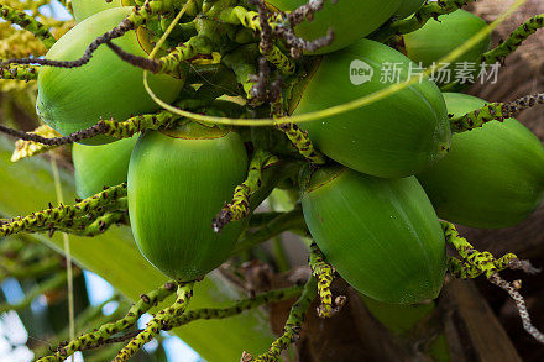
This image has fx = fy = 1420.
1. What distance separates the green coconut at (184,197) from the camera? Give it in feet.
5.8 ft
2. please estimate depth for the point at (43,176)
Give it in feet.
8.7 ft
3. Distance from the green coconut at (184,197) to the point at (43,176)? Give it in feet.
3.0 ft
